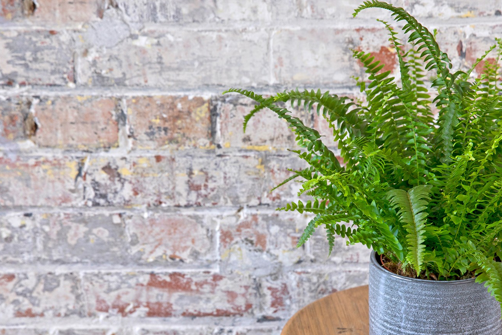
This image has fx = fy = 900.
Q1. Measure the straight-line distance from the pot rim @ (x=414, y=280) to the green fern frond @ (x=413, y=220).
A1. Around 8.2 cm.

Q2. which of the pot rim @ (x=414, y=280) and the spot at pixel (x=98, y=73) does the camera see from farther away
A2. The spot at pixel (x=98, y=73) is more distant.

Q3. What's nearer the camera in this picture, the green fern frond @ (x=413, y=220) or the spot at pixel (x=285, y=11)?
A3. The green fern frond @ (x=413, y=220) is nearer.

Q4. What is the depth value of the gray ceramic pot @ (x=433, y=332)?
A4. 82.1 cm from the camera.

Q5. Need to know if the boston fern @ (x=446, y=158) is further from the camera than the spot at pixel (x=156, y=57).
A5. no

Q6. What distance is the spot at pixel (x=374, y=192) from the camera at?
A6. It's roughly 81.4 cm from the lens.

